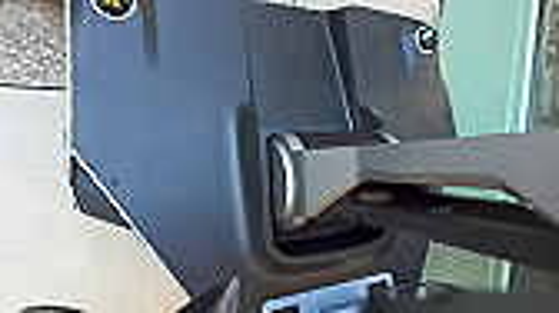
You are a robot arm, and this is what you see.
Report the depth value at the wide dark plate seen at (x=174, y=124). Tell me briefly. The depth of the wide dark plate seen at (x=174, y=124) is 384 mm.
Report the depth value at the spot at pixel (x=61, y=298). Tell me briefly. The depth of the spot at pixel (x=61, y=298) is 593 mm.
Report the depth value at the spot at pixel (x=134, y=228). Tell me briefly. The depth of the spot at pixel (x=134, y=228) is 352 mm.
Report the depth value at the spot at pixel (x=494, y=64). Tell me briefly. The depth of the spot at pixel (x=494, y=64) is 866 mm.
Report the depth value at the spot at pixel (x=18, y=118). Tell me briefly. The depth of the spot at pixel (x=18, y=118) is 574 mm.
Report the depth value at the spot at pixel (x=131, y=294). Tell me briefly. The depth of the spot at pixel (x=131, y=294) is 637 mm.
